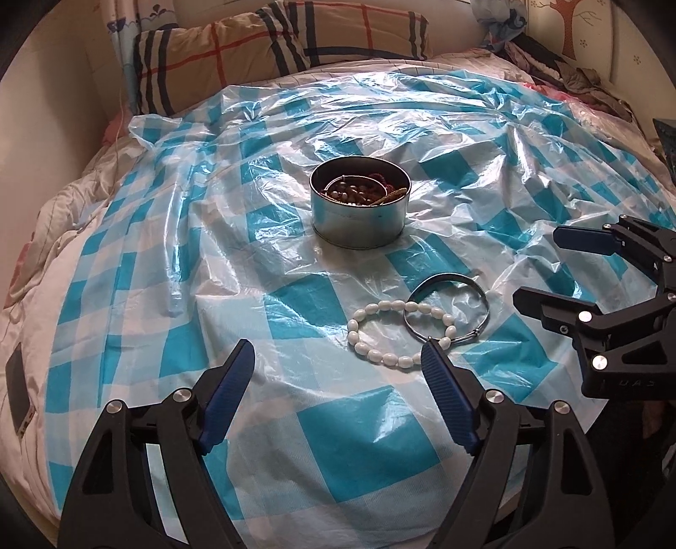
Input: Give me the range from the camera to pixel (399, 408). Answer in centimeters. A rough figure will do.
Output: 12 cm
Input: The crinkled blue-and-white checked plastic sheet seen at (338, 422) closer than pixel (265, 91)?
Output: yes
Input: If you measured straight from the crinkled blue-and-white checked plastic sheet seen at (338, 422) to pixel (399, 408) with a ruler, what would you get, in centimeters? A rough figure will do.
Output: 3 cm
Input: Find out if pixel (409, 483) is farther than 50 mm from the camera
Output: yes
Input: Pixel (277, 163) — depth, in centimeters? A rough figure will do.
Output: 32 cm
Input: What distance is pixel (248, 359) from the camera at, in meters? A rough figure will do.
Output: 0.11 m
